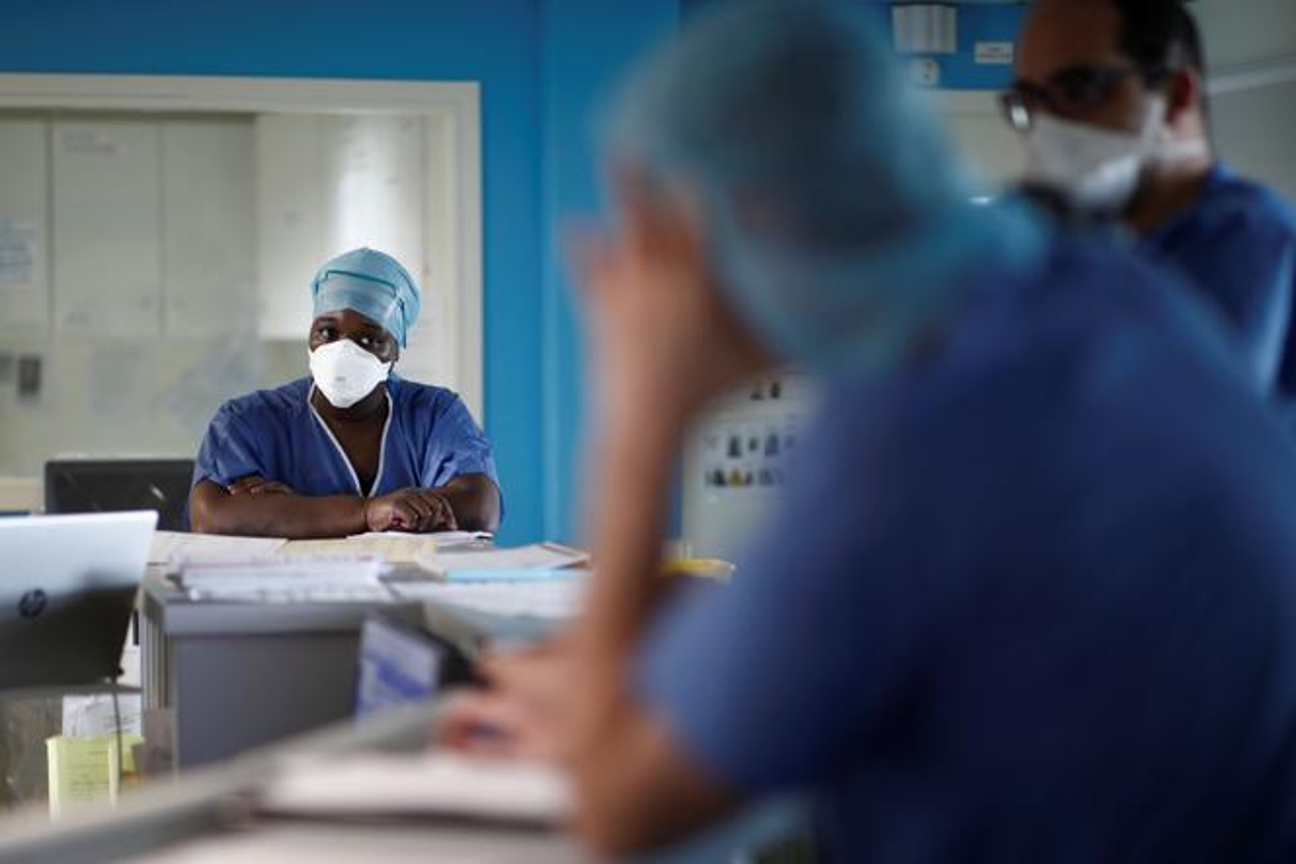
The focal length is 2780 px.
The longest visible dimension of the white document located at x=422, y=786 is 0.27 metres.
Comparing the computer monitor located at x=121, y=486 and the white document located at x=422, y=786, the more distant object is the computer monitor.
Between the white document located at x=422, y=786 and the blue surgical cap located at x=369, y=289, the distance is 2.26 metres.
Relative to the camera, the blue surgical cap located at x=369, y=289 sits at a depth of 4.66 metres.
